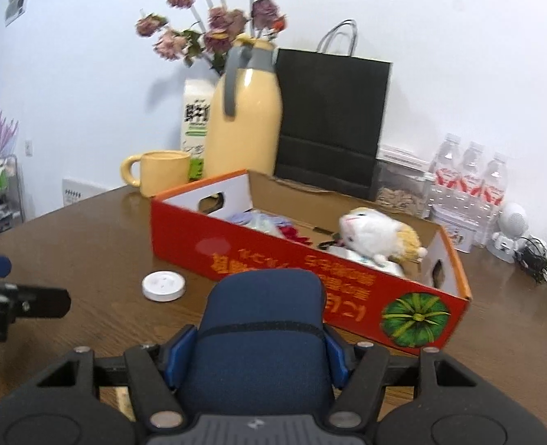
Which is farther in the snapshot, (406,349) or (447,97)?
(447,97)

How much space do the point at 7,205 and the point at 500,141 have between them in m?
2.287

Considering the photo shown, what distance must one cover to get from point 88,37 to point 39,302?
4.066 ft

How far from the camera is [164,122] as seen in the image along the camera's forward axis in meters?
0.870

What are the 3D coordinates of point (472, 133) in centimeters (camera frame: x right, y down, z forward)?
(46.7, -22.3, 58.1)

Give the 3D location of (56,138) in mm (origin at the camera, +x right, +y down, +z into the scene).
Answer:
(-969, -415, 1088)

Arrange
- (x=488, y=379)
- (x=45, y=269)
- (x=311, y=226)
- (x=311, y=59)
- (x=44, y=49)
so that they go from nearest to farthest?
(x=488, y=379)
(x=45, y=269)
(x=311, y=226)
(x=311, y=59)
(x=44, y=49)

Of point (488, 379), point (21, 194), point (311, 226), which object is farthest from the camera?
point (21, 194)

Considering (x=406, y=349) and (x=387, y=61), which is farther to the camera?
(x=387, y=61)

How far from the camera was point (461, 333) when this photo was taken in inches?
11.04

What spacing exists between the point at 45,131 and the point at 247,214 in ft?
4.287

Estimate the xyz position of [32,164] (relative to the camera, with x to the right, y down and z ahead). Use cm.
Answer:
(-125.7, -35.4, 121.8)

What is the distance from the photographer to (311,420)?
5.2 centimetres

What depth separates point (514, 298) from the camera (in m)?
0.385

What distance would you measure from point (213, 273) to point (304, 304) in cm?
19.9

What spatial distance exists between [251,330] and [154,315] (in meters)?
0.170

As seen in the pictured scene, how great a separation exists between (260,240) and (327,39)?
2.020 ft

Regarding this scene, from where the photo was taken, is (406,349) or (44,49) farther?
(44,49)

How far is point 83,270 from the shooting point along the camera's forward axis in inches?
11.17

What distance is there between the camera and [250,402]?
0.266 ft

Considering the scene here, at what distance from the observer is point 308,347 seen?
0.099 meters

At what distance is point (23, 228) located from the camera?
0.352m

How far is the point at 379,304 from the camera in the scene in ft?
0.787
